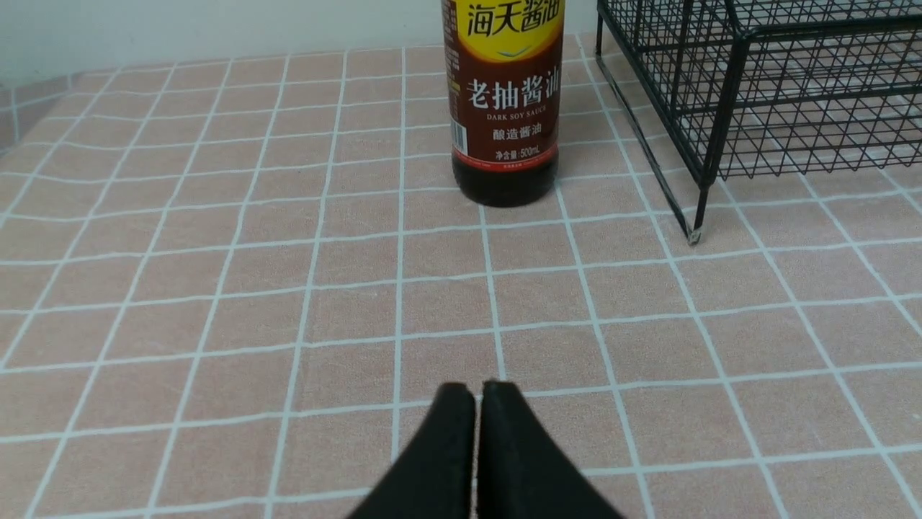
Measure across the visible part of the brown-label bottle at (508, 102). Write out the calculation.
Actual size ≈ 6.2 cm
Endpoints: (449, 102), (558, 102)
Size in pixels = 558 - 449 = 109 px
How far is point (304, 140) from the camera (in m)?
0.47
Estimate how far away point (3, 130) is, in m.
0.50
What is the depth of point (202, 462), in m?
0.28
